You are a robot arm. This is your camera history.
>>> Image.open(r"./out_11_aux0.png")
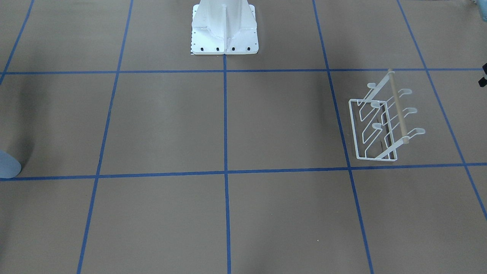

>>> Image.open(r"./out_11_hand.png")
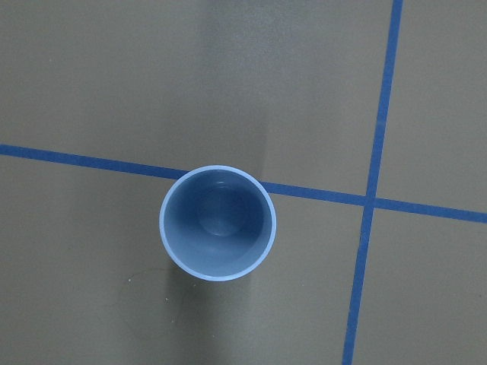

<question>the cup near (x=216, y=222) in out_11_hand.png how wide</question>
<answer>8.0 centimeters</answer>
